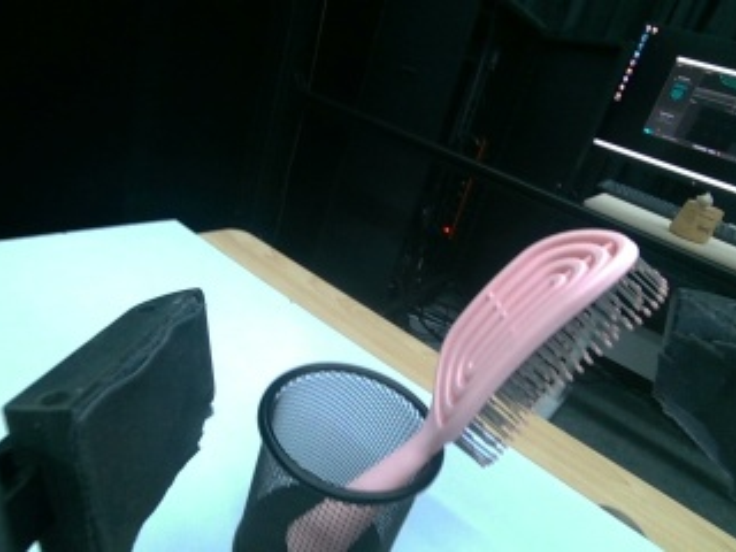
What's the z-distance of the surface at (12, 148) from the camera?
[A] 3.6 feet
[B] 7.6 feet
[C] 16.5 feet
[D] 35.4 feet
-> [A]
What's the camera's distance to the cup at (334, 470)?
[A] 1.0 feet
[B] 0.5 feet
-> [A]
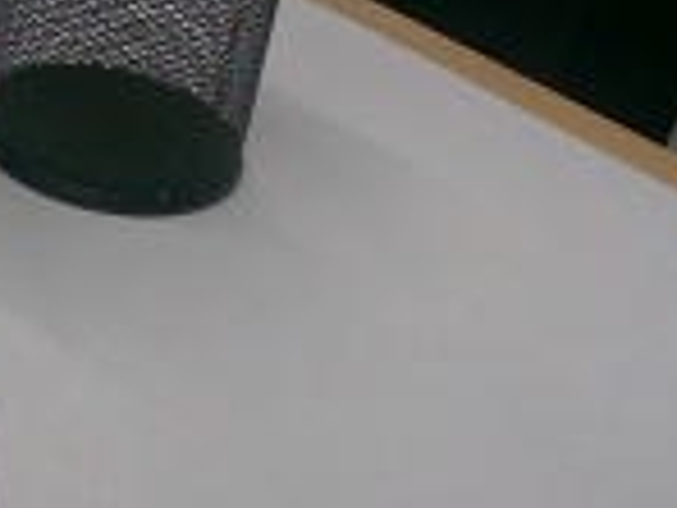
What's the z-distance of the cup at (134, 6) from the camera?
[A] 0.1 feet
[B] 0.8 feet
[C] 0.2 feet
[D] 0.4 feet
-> [B]
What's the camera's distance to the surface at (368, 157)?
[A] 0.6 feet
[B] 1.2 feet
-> [B]
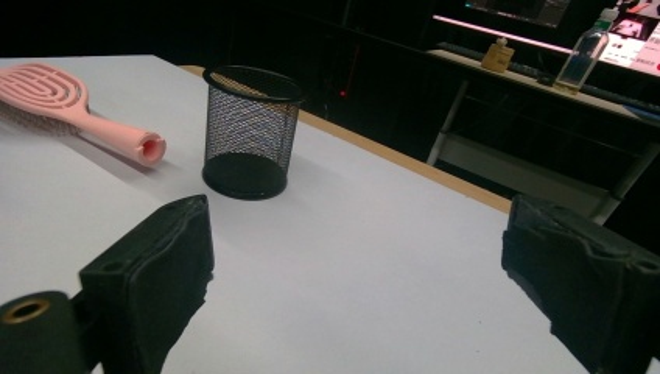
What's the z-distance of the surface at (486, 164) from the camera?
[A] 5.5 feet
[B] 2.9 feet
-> [A]
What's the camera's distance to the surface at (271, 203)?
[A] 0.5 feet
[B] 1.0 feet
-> [B]
